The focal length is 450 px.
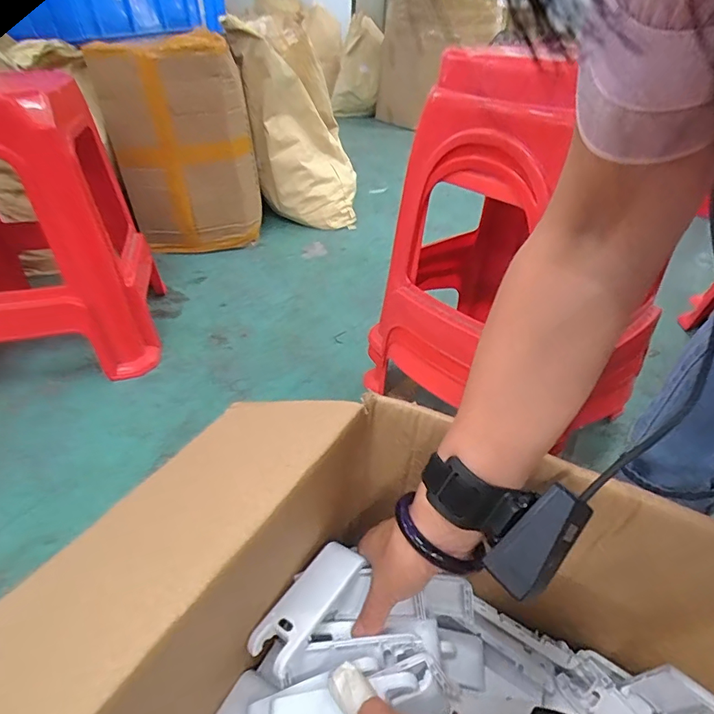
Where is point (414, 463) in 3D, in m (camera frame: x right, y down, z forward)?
(0.050, 0.092, 0.394)

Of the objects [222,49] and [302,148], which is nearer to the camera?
[222,49]

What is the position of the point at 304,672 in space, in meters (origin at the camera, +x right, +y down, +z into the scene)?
(-0.039, 0.237, 0.342)

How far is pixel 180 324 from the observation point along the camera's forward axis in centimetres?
104.3

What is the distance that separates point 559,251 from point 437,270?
636mm

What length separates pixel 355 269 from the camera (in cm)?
127.1

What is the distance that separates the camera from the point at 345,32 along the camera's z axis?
2426mm

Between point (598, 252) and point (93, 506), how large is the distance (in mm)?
711

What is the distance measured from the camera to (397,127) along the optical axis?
245.9 centimetres

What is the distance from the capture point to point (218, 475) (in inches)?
15.69

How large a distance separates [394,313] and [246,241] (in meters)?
0.82

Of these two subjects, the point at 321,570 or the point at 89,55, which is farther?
the point at 89,55

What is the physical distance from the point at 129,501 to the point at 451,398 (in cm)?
44.9

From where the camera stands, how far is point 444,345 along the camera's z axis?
2.185 ft

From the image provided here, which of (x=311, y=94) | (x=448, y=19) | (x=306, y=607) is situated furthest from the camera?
(x=448, y=19)

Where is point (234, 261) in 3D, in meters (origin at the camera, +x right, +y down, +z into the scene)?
(-0.357, -0.278, 1.321)

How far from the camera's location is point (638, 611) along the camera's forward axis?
36.7 cm

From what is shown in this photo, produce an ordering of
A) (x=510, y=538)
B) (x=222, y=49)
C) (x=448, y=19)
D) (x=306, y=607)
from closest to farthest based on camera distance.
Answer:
(x=510, y=538)
(x=306, y=607)
(x=222, y=49)
(x=448, y=19)

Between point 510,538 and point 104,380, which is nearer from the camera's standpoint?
point 510,538

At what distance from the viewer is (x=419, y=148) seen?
58.5cm

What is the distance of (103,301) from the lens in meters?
0.86

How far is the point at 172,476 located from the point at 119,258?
25.43 inches

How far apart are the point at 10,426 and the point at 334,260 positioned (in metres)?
0.84
